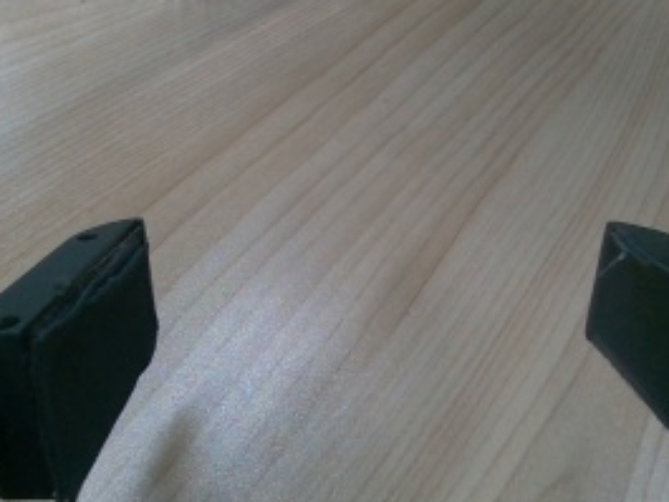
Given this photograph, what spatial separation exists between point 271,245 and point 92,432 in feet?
0.273

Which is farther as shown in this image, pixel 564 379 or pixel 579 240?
pixel 579 240

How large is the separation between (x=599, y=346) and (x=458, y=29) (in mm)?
169

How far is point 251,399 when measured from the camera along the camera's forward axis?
13.0 centimetres

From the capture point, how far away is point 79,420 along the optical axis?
7.5 cm

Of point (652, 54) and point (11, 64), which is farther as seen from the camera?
point (652, 54)

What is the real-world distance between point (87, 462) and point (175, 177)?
10.2 centimetres

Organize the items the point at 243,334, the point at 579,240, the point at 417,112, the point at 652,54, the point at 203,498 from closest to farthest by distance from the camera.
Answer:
the point at 203,498, the point at 243,334, the point at 579,240, the point at 417,112, the point at 652,54

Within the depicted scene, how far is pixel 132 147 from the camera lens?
0.556 ft

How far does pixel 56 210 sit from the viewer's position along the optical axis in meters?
0.153

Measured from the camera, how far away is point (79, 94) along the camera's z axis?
179 millimetres

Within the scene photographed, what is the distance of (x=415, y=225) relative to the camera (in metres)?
0.166

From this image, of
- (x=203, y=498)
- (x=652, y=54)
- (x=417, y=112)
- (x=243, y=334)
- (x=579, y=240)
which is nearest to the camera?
(x=203, y=498)

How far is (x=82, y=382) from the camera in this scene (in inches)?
2.98

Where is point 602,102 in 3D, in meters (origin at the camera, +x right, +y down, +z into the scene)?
(0.104, -0.058, 0.212)

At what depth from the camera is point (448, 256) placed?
161mm

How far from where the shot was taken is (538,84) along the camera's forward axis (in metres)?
0.213

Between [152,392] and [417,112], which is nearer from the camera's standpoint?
[152,392]

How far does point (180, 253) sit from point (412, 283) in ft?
0.213

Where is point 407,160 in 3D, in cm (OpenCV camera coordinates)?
(2.4, -3.0, 18.1)

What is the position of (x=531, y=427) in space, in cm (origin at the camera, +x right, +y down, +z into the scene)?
(4.9, 4.4, 13.5)

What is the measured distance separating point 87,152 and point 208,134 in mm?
37

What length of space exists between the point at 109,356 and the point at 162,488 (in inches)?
1.92
